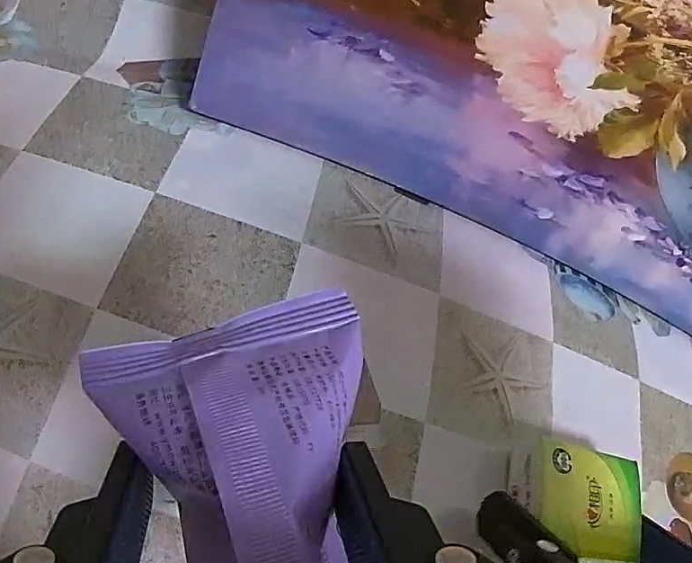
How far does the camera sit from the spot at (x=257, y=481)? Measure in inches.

3.8 inches

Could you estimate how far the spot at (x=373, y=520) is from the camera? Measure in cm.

8.8 centimetres

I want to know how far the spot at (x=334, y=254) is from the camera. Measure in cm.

24.3 centimetres

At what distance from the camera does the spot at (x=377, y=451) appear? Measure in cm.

20.1 centimetres

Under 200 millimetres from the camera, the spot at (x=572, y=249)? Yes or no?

No

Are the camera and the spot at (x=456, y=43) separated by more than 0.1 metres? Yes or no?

Yes

